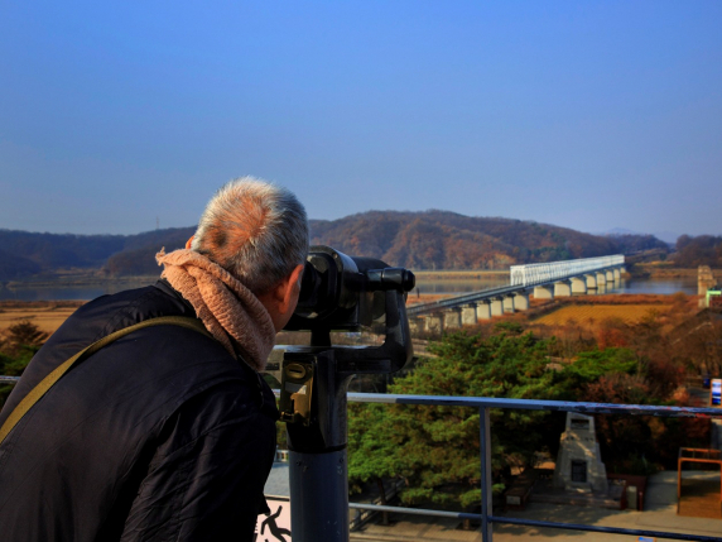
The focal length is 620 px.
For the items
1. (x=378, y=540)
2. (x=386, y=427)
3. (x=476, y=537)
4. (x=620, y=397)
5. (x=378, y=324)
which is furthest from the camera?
(x=620, y=397)

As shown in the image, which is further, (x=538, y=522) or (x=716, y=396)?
(x=716, y=396)

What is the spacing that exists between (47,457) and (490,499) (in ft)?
5.35

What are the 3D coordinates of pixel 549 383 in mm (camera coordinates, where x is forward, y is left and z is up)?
(25267, -7810, -4649)

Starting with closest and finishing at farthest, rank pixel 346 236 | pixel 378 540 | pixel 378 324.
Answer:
1. pixel 378 324
2. pixel 378 540
3. pixel 346 236

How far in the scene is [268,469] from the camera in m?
0.91

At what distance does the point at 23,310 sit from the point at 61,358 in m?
47.5

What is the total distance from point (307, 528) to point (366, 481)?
19.4 metres

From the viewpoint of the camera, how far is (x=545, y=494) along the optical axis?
20.8 meters

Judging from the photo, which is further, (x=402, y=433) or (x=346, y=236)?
(x=346, y=236)

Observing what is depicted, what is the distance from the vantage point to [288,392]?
1.66 m

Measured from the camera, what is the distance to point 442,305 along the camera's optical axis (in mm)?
42186

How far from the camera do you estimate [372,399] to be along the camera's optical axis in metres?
2.23

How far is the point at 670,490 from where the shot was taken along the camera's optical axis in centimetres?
2019

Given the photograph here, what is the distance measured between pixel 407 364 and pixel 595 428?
21.6m

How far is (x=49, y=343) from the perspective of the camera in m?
1.05

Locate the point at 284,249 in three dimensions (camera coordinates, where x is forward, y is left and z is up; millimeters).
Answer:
(1111, 137, 39)

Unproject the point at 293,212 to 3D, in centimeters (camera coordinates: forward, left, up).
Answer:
(114, 12, 11)

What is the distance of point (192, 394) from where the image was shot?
85 centimetres

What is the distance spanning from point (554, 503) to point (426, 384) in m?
5.63

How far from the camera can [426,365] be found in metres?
23.4

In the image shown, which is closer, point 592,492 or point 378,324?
point 378,324

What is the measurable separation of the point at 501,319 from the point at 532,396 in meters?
30.5
